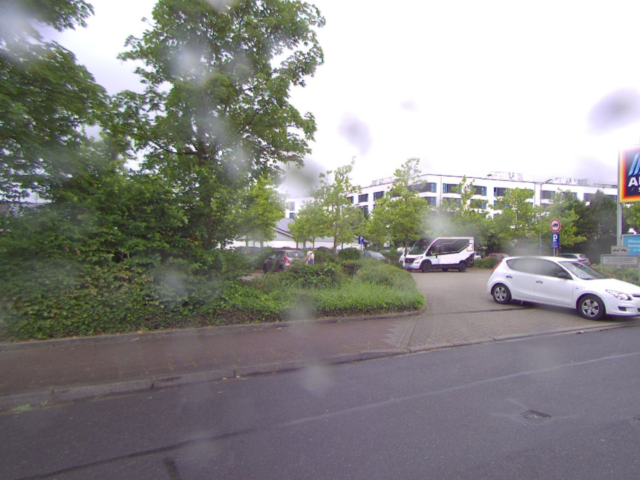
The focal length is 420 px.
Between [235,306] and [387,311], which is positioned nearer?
[235,306]

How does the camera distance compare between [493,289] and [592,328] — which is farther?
[493,289]

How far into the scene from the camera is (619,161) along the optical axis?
741 inches

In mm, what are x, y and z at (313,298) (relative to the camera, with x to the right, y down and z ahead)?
(-134, 1205, 9109)

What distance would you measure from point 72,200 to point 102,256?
1.01m

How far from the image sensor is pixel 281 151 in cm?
1085

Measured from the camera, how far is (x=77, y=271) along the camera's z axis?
707cm

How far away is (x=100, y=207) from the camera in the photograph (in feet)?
27.9

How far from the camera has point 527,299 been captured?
12.7 m

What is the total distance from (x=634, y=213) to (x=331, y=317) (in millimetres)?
26201

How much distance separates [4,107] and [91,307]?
124 inches

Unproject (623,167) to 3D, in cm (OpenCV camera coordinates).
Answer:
(1373, -317, 1861)

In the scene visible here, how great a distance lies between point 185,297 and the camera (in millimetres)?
7841

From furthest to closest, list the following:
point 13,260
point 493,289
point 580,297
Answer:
point 493,289
point 580,297
point 13,260

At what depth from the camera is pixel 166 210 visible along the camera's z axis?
7987mm

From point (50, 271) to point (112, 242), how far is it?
111 cm

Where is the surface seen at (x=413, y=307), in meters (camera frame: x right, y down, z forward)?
(2.27, 1.56, 10.10)

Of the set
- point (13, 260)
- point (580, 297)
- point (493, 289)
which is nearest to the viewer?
point (13, 260)

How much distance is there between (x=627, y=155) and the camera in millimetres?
18514

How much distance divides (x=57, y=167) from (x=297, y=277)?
209 inches

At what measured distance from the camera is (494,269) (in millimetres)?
12899

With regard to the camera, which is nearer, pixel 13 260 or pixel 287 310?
pixel 13 260

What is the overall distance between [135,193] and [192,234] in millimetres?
1529
